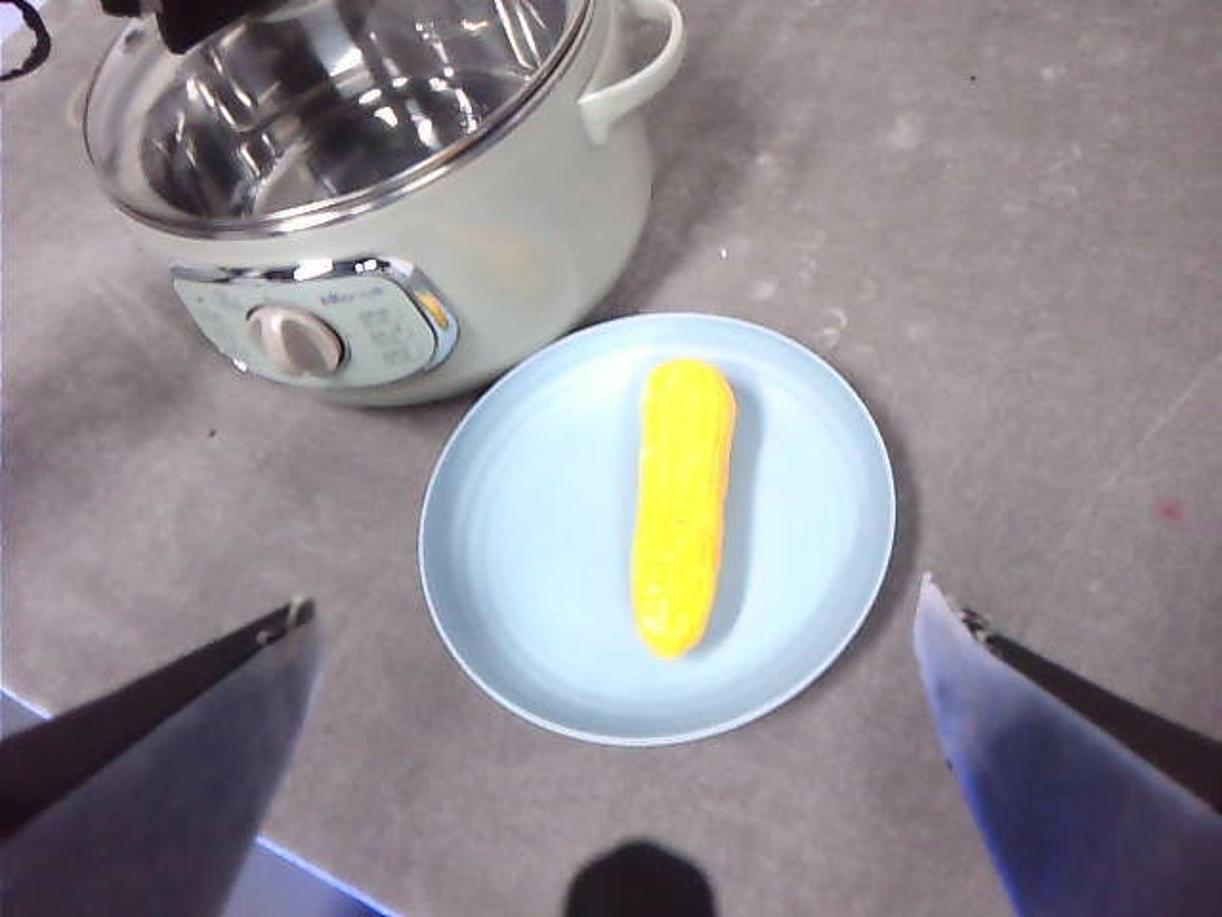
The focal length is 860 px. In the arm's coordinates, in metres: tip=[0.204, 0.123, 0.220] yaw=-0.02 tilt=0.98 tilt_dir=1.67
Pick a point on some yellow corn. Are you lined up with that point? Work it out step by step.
Yellow corn: at (690, 400)
Going straight down, the gripper lands at: (726, 861)
Offset right in the image ~ -0.001 m
Offset up in the image ~ 0.171 m
Image right, in the arm's axes = (cos(yaw), sin(yaw)) = (cos(-0.02), sin(-0.02)) = (1.000, -0.020)
Image up, in the arm's axes = (-sin(yaw), cos(yaw)) = (0.020, 1.000)
Move = offset right * image right + offset up * image up = -0.001 * (1.000, -0.020) + 0.171 * (0.020, 1.000) = (0.002, 0.171) m
Goal = tip + move = (0.204, 0.123) + (0.002, 0.171) = (0.206, 0.294) m
Distance to move = sqrt(0.002**2 + 0.171**2) = 0.171 m
Lined up (within 0.02 m)? 0.171 >= 0.02, so no
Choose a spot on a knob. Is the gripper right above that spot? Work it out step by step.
Knob: at (298, 342)
Going straight down, the gripper lands at: (726, 861)
Offset right in the image ~ -0.160 m
Offset up in the image ~ 0.188 m
Image right, in the arm's axes = (cos(yaw), sin(yaw)) = (cos(-0.02), sin(-0.02)) = (1.000, -0.020)
Image up, in the arm's axes = (-sin(yaw), cos(yaw)) = (0.020, 1.000)
Move = offset right * image right + offset up * image up = -0.160 * (1.000, -0.020) + 0.188 * (0.020, 1.000) = (-0.156, 0.191) m
Goal = tip + move = (0.204, 0.123) + (-0.156, 0.191) = (0.048, 0.314) m
Distance to move = sqrt((-0.156)**2 + 0.191**2) = 0.247 m
Lined up (within 0.02 m)? 0.247 >= 0.02, so no
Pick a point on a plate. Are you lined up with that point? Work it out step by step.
Plate: at (527, 520)
Going straight down, the gripper lands at: (726, 861)
Offset right in the image ~ -0.080 m
Offset up in the image ~ 0.140 m
Image right, in the arm's axes = (cos(yaw), sin(yaw)) = (cos(-0.02), sin(-0.02)) = (1.000, -0.020)
Image up, in the arm's axes = (-sin(yaw), cos(yaw)) = (0.020, 1.000)
Move = offset right * image right + offset up * image up = -0.080 * (1.000, -0.020) + 0.140 * (0.020, 1.000) = (-0.077, 0.142) m
Goal = tip + move = (0.204, 0.123) + (-0.077, 0.142) = (0.127, 0.265) m
Distance to move = sqrt((-0.077)**2 + 0.142**2) = 0.162 m
Lined up (within 0.02 m)? 0.162 >= 0.02, so no
